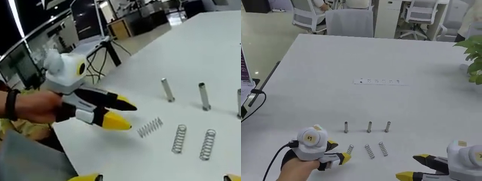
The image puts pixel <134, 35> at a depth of 4.857 m.
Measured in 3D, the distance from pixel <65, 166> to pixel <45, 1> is 0.837 m.
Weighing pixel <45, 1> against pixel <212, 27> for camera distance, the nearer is pixel <212, 27>.
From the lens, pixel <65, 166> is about 0.387 m away.
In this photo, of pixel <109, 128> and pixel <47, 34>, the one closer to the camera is pixel <109, 128>.
